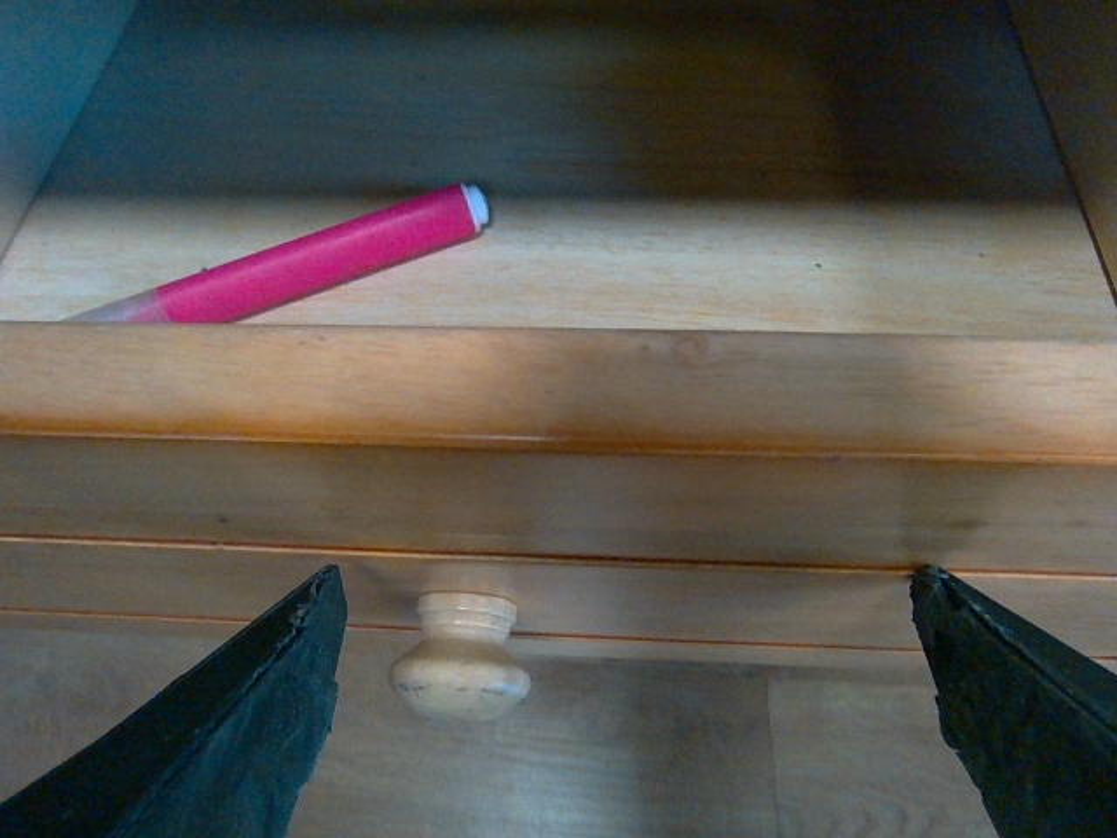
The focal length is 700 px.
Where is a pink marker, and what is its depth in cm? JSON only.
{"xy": [299, 262], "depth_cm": 17.7}
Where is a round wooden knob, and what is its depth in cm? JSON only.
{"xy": [458, 652], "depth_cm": 10.5}
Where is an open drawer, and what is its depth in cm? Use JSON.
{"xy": [559, 393], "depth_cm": 7.1}
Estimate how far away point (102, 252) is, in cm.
20.0
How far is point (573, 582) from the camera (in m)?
0.108
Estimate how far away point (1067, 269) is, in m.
0.189
